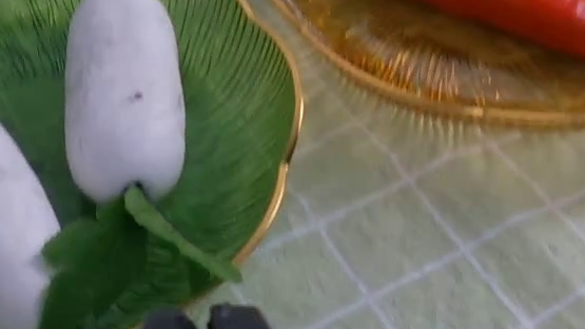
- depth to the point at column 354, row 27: 499 millimetres
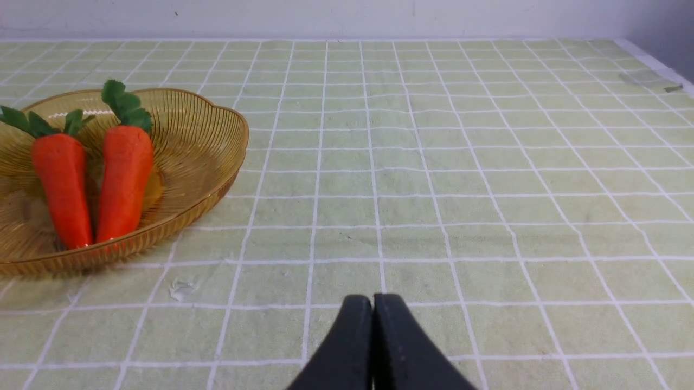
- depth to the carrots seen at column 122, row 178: 369 millimetres
